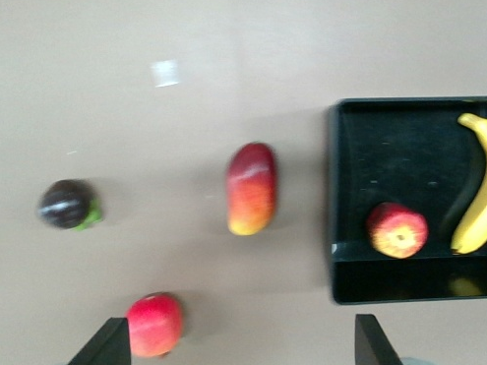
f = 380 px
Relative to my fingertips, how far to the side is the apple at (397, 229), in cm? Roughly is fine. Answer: Just about 17 centimeters right.
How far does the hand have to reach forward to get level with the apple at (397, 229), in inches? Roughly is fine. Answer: About 12 inches.
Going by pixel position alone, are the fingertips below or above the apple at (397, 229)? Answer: In the frame, the fingertips are below the apple at (397, 229).
